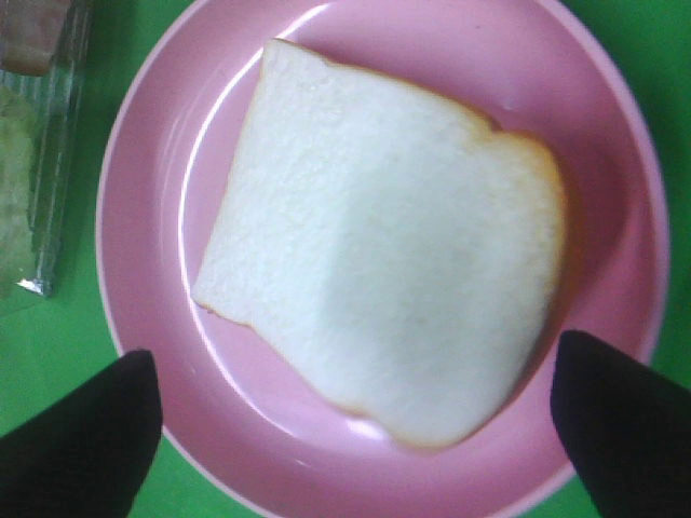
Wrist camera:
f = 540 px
In this picture, how far from the camera is the spot at pixel [280, 419], in meters? -> 0.229
Tell which is farther away: the spot at pixel [64, 25] or the spot at pixel [457, 223]. -> spot at pixel [64, 25]
Let me check the distance from the spot at pixel [354, 145] to the spot at pixel [64, 25]. Report lengths in meters. -> 0.151
What is the distance between the camera and the spot at pixel [354, 145], in meters? -> 0.183
How far off is the spot at pixel [677, 396] from whoever took this picture, in meters? -> 0.089
camera to the spot at pixel [497, 41] distance pls
Report lengths in meters. -> 0.174
Depth estimate for the spot at pixel [361, 173], please. Report lengths in meters. -> 0.181
